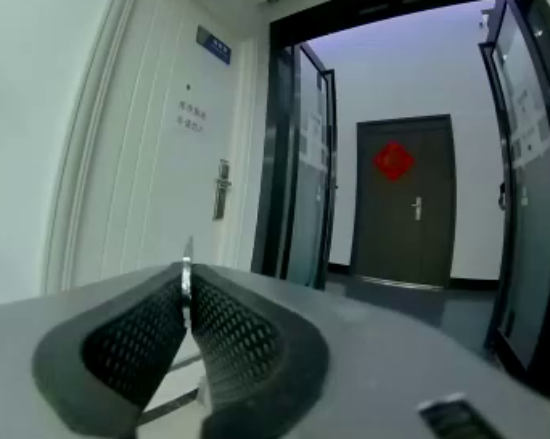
**Question:** Which one's further back, the red ornament @ 396,161 or the thin metal key @ 187,274?
**Answer:** The red ornament.

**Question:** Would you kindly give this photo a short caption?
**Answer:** Gripper facing a white door in a hallway

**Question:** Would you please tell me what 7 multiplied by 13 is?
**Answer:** 91

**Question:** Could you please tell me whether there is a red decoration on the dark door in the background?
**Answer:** Yes, a red decoration is on the dark door.

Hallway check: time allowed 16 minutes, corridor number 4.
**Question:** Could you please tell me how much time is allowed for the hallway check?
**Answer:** 16 minutes

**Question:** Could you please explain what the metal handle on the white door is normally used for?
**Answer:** It is normally used for opening and closing the door.

**Question:** Calculate the distance from the thin metal key @ 187,274 to the point at 262,113.
**Answer:** Estimated: 163.3 centimetres.

**Question:** Length of the straight line joining the red ornament @ 396,161 and the point at 52,134?
**Answer:** Roughly 398.5 centimetres.

